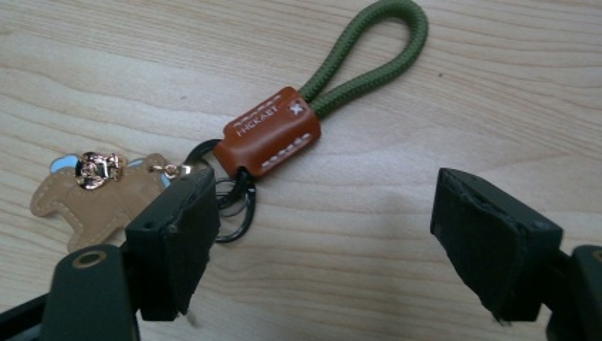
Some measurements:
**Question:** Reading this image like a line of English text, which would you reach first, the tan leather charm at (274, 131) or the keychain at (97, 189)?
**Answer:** the keychain

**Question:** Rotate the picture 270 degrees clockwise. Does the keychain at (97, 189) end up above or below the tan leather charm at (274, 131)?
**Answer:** below

